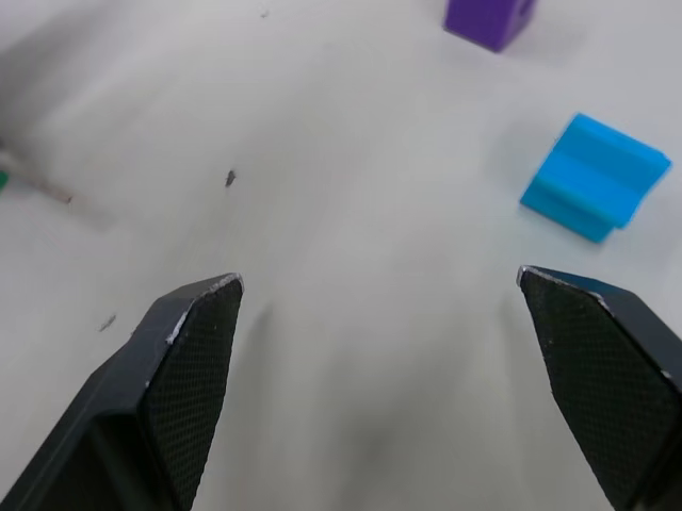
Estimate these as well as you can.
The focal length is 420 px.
<question>Hey, how wide's the blue block in centimeters?</question>
<answer>2.9</answer>
<question>So how far away from us is the blue block in this picture in centimeters?</question>
<answer>12.4</answer>
